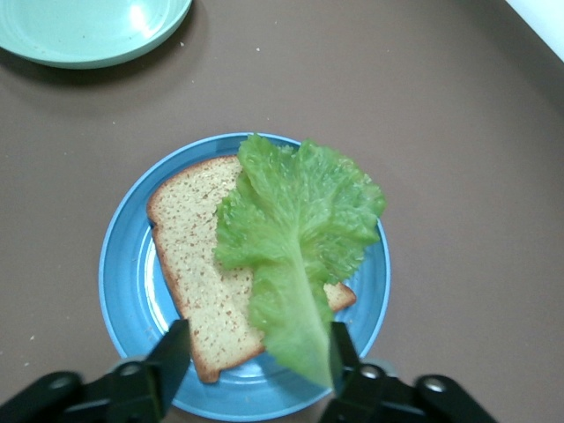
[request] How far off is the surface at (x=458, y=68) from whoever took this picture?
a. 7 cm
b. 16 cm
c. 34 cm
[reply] c
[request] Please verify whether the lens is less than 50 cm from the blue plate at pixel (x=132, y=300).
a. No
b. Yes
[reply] b
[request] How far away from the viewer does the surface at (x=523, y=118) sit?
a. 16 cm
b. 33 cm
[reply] b
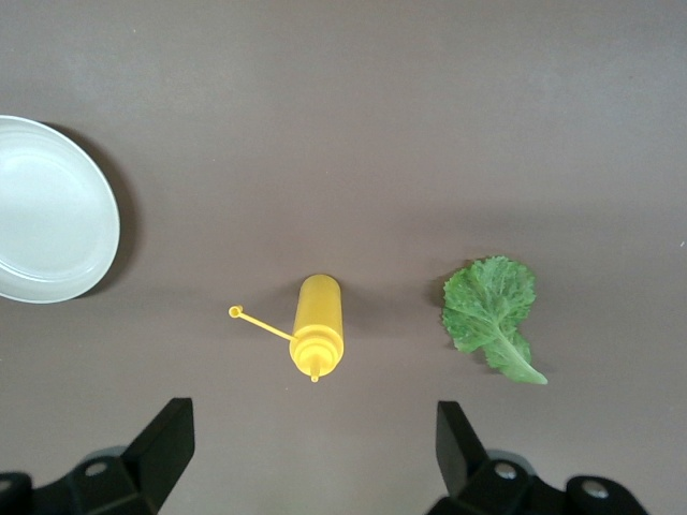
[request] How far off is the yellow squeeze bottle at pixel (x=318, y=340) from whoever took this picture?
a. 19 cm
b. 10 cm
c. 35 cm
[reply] c
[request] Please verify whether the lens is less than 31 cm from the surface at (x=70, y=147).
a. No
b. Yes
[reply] a
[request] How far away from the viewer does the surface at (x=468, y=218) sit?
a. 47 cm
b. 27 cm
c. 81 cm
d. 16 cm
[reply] a
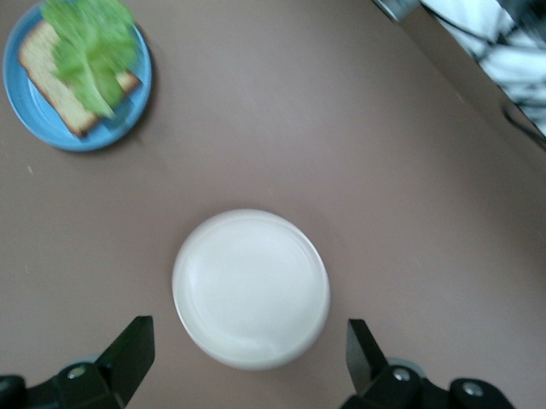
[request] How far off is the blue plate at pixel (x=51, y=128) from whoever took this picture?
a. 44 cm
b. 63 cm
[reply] a
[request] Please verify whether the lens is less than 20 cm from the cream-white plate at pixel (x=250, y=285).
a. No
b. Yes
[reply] a
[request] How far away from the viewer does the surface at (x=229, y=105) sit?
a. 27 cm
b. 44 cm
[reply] b
